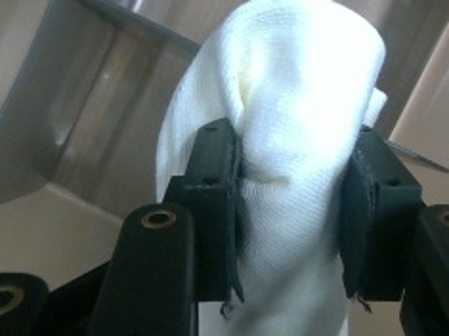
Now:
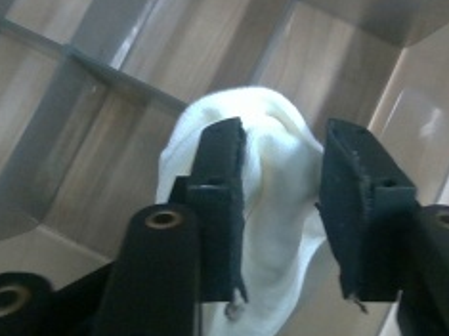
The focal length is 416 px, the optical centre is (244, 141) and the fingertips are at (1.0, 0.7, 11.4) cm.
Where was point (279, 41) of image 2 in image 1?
out of view
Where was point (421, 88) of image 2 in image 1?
out of view
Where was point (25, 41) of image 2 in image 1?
out of view
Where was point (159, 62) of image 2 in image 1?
out of view
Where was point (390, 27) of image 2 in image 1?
out of view
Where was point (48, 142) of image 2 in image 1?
[49, 92]
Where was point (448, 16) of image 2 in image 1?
out of view
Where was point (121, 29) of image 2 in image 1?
out of view
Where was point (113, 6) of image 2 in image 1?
out of view
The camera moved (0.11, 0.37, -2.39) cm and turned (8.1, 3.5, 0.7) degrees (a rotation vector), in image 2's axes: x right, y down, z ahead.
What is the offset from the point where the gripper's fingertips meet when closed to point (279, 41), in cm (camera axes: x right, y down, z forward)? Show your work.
Same point in image 1: out of view, so can't triangulate
Estimated depth: about 19.4 cm
Right of the camera = (x - centre x) * depth / focal length = (279 - 244) * 19.4 / 416 = 1.6 cm
Down from the camera = (y - centre y) * depth / focal length = (41 - 141) * 19.4 / 416 = -4.7 cm
Offset = (right, down, depth) - fingertips = (1.6, -4.7, 19.4) - (1.0, 0.7, 11.4) = (0.6, -5.4, 8.0) cm
Between the fingers? no
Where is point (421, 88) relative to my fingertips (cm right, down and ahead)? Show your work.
Same point in image 1: out of view, so can't triangulate
Estimated depth: about 16.1 cm
Right of the camera = (x - centre x) * depth / focal length = (421 - 244) * 16.1 / 416 = 6.9 cm
Down from the camera = (y - centre y) * depth / focal length = (88 - 141) * 16.1 / 416 = -2.1 cm
Offset = (right, down, depth) - fingertips = (6.9, -2.1, 16.1) - (1.0, 0.7, 11.4) = (5.9, -2.8, 4.7) cm
Between the fingers? no
